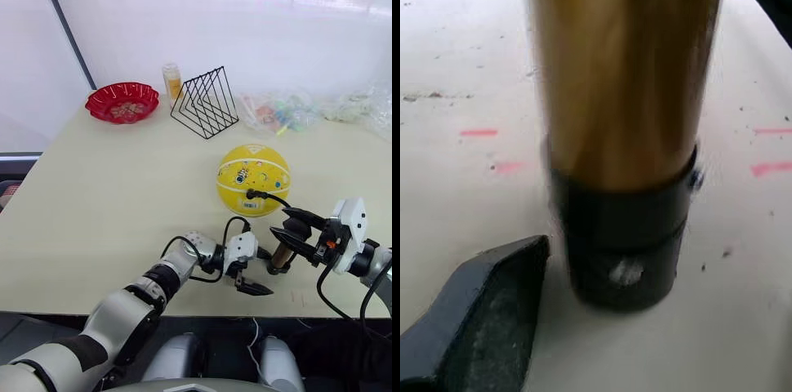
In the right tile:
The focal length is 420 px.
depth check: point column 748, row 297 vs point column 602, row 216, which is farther Point column 748, row 297
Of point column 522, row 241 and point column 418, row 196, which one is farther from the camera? Point column 418, row 196
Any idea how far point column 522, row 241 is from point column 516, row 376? 2.7 centimeters
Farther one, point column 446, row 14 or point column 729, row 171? Point column 446, row 14
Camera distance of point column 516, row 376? 8.3 centimeters
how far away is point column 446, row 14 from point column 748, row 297 18.2 centimeters
